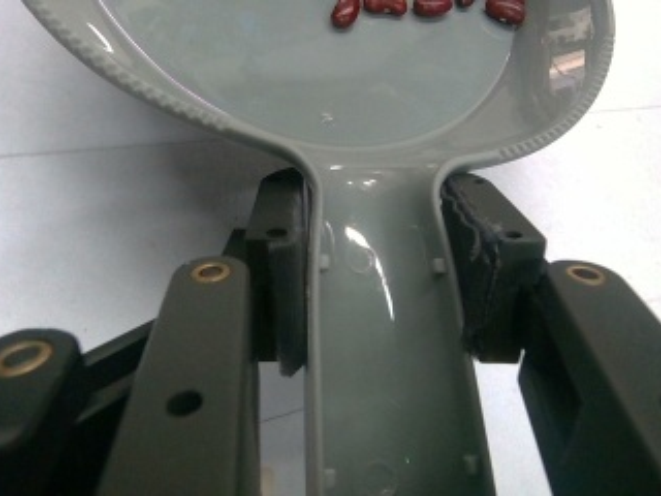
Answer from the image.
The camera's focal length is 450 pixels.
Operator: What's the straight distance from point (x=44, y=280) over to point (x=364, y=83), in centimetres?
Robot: 10.5 centimetres
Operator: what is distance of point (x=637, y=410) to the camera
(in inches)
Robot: 2.0 inches
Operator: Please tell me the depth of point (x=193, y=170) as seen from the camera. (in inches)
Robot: 5.9 inches
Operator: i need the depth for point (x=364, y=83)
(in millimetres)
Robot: 130 millimetres
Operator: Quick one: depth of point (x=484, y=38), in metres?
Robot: 0.145 metres
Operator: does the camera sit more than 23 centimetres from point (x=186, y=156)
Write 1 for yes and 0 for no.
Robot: 0
